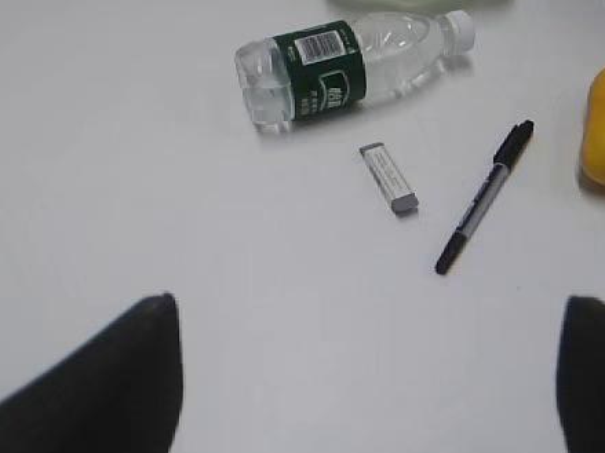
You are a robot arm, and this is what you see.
I need to know which is nearer the camera, the pen located at [484, 196] or the spot at pixel [375, 394]. Answer in a sentence.
The nearer to the camera, of the pen located at [484, 196] and the spot at pixel [375, 394], is the spot at pixel [375, 394].
The spot at pixel [152, 220] nearer to the lens than the spot at pixel [528, 35]?
Yep.
How far off is the spot at pixel [360, 58] from whoever took this picture? Report lengths in millimetres. No need to be exact. Answer in a sentence.
Looking through the camera, the spot at pixel [360, 58] is about 447mm away.
Estimate the distance that separates the spot at pixel [185, 150] and the pen located at [484, 196]. Report lengths in millimetres. No need to be exact. Answer in a sentence.
The 3D distance between the spot at pixel [185, 150] and the pen located at [484, 196] comes to 204mm.
Work out how far the spot at pixel [185, 150] is from the camera's viewpoint. Report lengths in millimetres. No need to be exact. Answer in a sentence.
Along the camera's viewing axis, the spot at pixel [185, 150] is 471mm out.
What's the length of the vector from the spot at pixel [24, 168] to the spot at pixel [528, 35]? Report lengths in millimetres. No need to be exact. Answer in a sentence.
Taking depth into account, the spot at pixel [24, 168] and the spot at pixel [528, 35] are 388mm apart.
Find the depth of the spot at pixel [24, 168]. Report lengths in millimetres. No need to be exact. Tell me briefly.
The spot at pixel [24, 168] sits 470mm from the camera.
